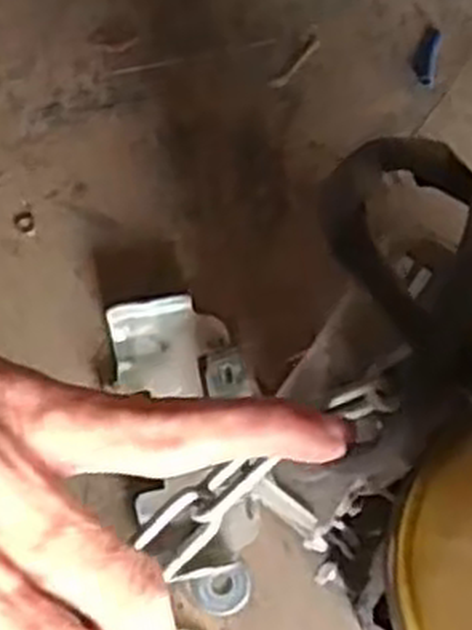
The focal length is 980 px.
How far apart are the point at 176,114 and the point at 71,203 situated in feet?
0.203

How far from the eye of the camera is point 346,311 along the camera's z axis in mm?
252

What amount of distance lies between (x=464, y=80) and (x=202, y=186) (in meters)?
0.129

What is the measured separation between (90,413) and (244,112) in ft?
0.859

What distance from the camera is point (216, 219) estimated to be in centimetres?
42.6

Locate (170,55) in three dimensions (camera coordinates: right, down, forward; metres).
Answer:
(-0.030, -0.120, 0.444)

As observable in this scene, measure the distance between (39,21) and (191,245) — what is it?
0.423 ft

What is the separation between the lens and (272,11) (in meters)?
0.444

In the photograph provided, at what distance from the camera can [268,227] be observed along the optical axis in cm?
42.2

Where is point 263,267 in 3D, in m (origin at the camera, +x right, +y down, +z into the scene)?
(0.012, -0.021, 0.417)

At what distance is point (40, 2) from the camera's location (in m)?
0.449

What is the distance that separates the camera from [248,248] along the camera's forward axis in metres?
0.421

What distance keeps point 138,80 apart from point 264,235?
95mm

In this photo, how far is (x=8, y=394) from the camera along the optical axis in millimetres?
198

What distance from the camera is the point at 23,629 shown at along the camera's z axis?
7.27 inches

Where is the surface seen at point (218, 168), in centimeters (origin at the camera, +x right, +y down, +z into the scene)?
(-0.8, -6.5, 43.1)

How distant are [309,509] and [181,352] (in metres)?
0.177

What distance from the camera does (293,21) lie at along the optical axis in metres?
0.443
